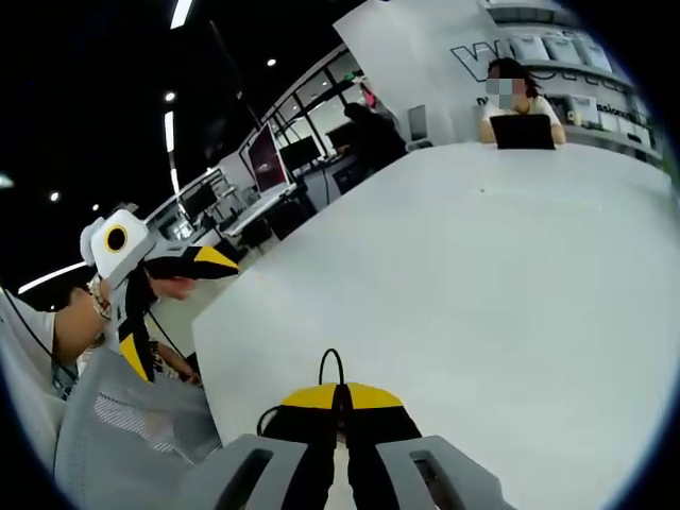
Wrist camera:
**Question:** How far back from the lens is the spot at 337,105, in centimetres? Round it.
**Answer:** 304 centimetres

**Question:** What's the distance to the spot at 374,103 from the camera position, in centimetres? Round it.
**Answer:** 193 centimetres

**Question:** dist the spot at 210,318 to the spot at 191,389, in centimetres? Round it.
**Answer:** 21 centimetres

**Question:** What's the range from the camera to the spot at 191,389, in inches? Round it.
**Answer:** 10 inches

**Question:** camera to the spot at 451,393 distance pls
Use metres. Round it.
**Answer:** 0.14 metres

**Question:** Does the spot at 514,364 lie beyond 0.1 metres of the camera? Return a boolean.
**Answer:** true

